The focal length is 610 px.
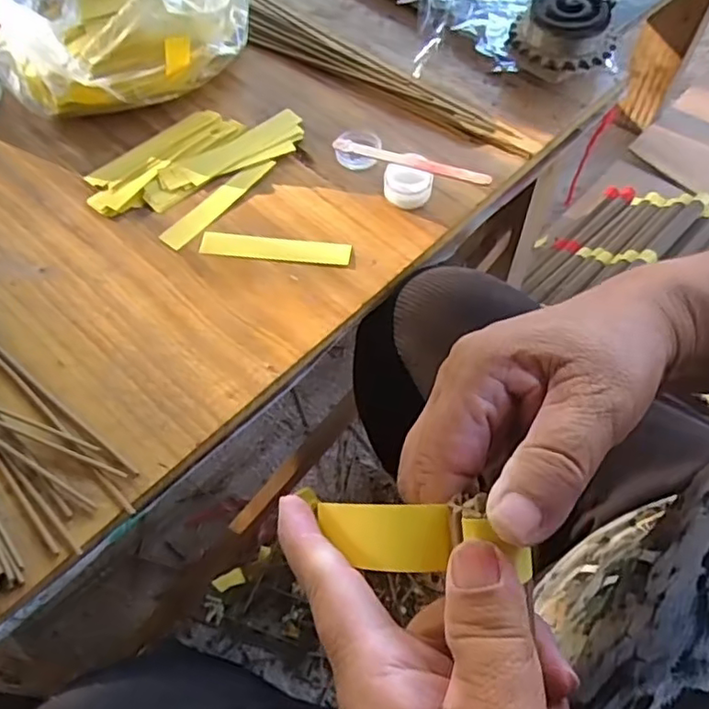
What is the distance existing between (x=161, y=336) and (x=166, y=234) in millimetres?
90

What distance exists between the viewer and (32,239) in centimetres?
46.6

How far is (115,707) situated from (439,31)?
1.863 ft

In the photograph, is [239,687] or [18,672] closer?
[239,687]

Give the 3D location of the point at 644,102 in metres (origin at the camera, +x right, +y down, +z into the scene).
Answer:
(0.505, -0.440, 1.066)

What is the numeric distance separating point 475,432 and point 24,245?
408 mm

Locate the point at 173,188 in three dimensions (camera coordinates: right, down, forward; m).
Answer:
(-0.144, -0.132, 0.486)

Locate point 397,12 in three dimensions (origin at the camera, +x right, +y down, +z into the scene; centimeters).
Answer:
(4.2, -33.6, 60.0)

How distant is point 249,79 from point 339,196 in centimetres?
16.7

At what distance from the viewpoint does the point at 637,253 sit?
839mm

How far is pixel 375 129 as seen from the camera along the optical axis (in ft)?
1.687

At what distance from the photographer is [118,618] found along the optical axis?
71.8cm

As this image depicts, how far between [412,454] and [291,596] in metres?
0.588

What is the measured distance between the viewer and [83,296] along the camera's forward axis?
0.438 meters

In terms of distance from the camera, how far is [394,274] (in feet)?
1.456

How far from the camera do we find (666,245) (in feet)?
2.737

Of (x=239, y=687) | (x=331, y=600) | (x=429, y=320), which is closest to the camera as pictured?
(x=331, y=600)

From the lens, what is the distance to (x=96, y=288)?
17.38 inches

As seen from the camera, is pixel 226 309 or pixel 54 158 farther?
pixel 54 158

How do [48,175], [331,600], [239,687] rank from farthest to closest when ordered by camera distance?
[48,175] > [239,687] > [331,600]

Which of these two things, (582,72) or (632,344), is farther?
(582,72)

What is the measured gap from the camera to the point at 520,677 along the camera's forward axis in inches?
6.05

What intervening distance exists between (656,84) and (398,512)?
1.100 metres
